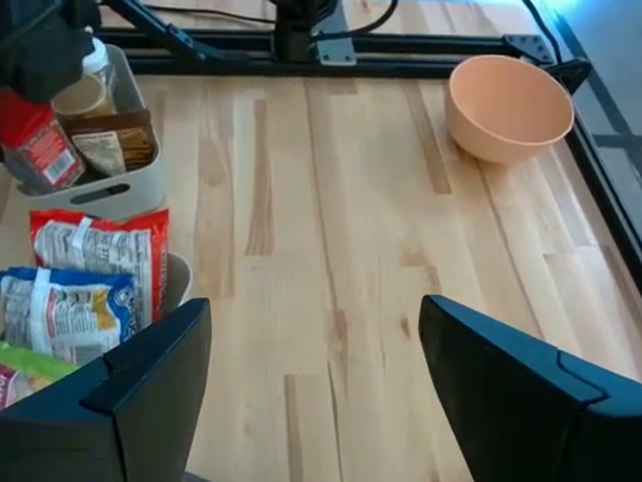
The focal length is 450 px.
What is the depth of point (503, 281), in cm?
49.2
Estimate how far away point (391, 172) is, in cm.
55.5
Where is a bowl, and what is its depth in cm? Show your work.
Location: (510, 116)
Opposite edges: (447, 102), (573, 118)
Size in pixels = sqrt((573 - 447)^2 + (118 - 102)^2) = 127 px
Actual size: about 15.0 cm
Depth = focal length * actual size / size in pixels = 450 * 15.0 / 127 = 53.1 cm
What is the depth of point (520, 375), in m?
0.075
